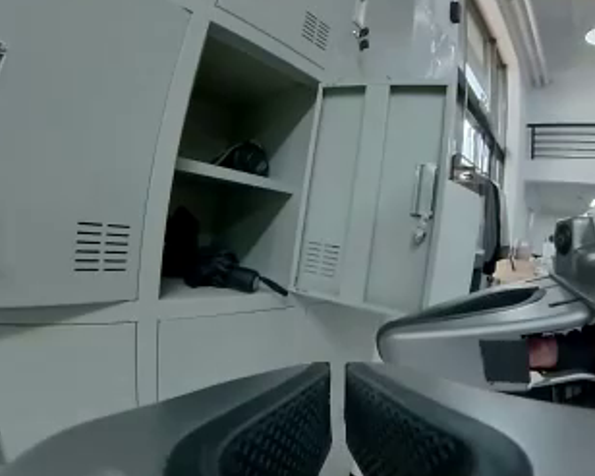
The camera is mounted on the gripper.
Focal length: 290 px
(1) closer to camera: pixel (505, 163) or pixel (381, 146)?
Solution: pixel (381, 146)
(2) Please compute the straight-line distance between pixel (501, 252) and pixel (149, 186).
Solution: 267.5cm
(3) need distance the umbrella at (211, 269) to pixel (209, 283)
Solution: 2.6cm
